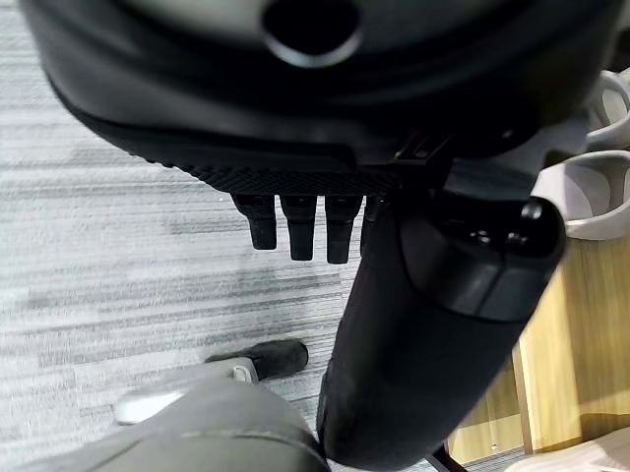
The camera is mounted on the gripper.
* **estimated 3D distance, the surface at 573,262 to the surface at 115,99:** 45 cm
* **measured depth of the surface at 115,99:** 5 cm
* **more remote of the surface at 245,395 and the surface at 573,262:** the surface at 573,262
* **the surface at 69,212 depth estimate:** 52 cm
